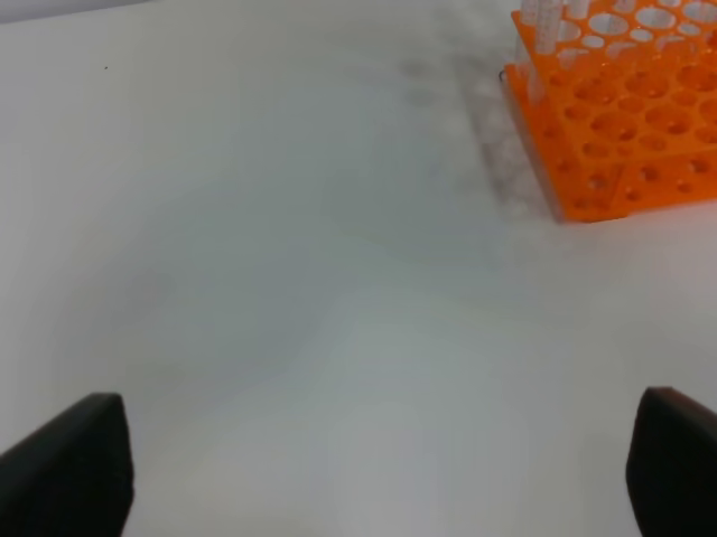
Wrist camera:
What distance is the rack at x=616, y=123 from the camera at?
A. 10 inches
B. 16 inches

B. 16 inches

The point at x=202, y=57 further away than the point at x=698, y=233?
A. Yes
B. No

A. Yes

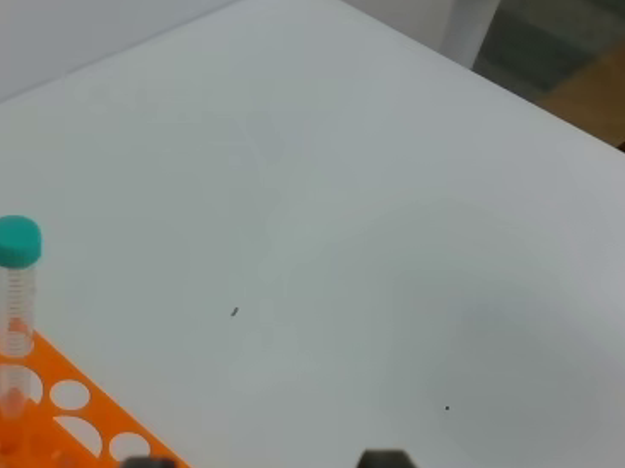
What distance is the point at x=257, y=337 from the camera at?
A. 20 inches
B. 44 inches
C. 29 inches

A. 20 inches

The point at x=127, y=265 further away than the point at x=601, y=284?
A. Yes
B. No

B. No

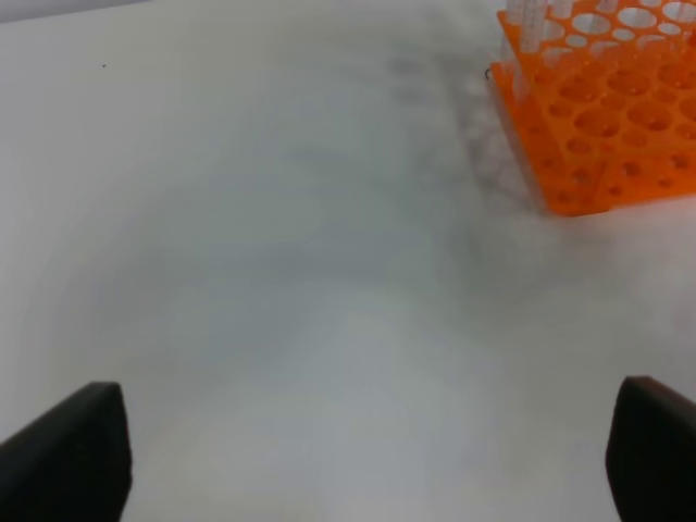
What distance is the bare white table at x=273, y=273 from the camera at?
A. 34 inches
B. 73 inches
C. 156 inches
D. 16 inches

D. 16 inches

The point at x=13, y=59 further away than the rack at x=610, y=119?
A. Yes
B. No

A. Yes

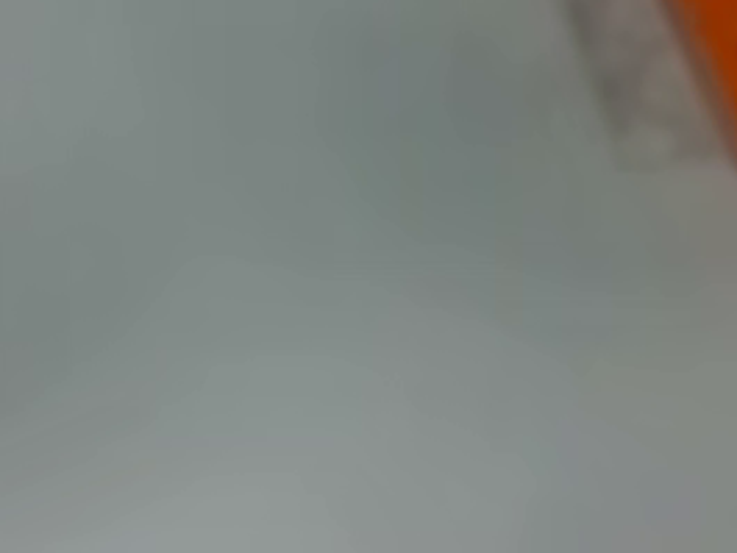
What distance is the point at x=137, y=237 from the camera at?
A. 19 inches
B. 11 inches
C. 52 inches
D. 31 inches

A. 19 inches

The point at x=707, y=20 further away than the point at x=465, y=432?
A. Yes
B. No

A. Yes

